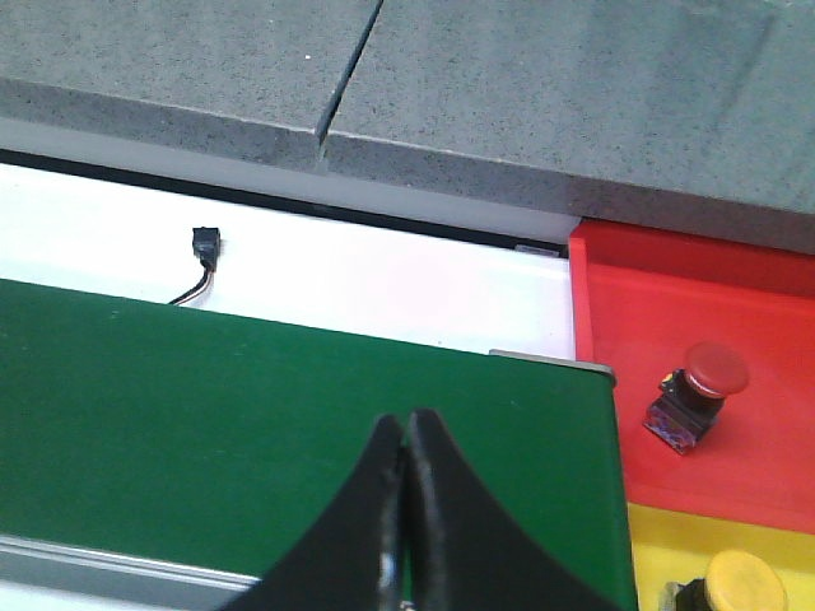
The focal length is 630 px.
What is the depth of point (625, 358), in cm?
48.1
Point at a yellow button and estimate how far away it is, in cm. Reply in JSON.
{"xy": [741, 587], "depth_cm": 29.7}
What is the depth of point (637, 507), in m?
0.371
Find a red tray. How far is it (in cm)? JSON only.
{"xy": [713, 307], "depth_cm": 52.6}
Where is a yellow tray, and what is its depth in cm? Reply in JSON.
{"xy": [656, 560], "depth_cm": 37.6}
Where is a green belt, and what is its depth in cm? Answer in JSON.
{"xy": [256, 407], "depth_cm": 34.8}
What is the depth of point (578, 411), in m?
0.365
